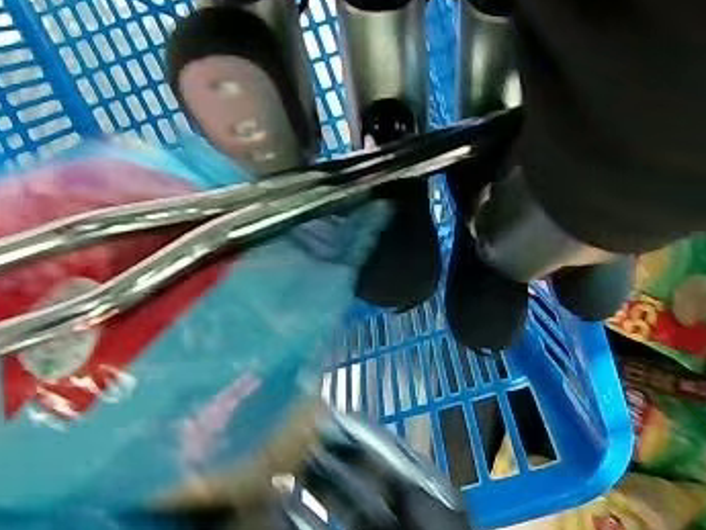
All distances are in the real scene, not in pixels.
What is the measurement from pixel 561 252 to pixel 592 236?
12 mm

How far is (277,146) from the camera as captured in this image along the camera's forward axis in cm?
11.1

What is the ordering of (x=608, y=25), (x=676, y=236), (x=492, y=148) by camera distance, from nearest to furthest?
1. (x=608, y=25)
2. (x=676, y=236)
3. (x=492, y=148)

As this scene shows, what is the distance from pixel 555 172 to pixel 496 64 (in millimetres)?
42

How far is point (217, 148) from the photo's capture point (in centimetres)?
11.4

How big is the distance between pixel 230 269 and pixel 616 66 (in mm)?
80

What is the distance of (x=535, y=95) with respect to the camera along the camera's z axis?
0.07 meters

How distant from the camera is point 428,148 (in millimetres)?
112

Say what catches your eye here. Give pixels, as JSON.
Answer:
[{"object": "bag", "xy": [33, 408]}]

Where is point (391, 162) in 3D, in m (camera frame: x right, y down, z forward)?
(0.007, -0.018, 0.112)

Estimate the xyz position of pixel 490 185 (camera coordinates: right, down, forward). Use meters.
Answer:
(0.024, -0.014, 0.110)

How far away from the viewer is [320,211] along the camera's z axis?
114 mm

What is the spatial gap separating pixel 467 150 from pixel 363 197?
2.0 centimetres

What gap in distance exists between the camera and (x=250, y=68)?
9.8 cm

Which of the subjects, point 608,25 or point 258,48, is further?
point 258,48

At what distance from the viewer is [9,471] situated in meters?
0.12

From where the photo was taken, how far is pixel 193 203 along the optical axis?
0.377 feet

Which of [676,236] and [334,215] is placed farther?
[334,215]
